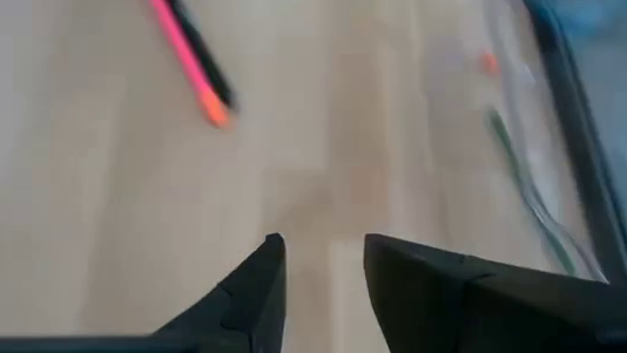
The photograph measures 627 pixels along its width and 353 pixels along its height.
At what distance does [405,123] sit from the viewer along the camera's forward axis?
1.031ft

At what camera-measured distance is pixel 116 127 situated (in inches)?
9.13

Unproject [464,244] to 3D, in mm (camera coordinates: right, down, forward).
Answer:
(111, 51, 290)

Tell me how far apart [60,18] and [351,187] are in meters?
0.223

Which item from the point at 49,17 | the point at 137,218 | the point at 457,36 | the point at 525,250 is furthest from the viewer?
the point at 457,36

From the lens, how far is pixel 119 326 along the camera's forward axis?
194 mm

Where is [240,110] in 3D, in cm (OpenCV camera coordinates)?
(-5.1, -4.5, 26.6)

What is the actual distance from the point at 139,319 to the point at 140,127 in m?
0.115

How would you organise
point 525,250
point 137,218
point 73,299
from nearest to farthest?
1. point 73,299
2. point 137,218
3. point 525,250

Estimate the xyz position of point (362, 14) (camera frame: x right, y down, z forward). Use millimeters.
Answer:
(42, -141, 343)

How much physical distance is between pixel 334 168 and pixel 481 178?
0.131m

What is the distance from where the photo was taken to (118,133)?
0.231 meters

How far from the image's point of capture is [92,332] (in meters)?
0.189

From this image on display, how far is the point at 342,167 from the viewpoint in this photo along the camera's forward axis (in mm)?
278

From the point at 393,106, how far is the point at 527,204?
0.139 metres

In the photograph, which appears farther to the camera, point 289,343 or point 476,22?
point 476,22

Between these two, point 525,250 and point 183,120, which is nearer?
point 183,120

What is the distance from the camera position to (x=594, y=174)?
35.8cm

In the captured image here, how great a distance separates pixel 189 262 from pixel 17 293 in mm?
85

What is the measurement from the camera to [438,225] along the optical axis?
0.948 ft

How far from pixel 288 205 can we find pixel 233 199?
0.036 meters

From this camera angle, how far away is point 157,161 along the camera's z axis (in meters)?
0.233

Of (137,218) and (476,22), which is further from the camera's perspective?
(476,22)
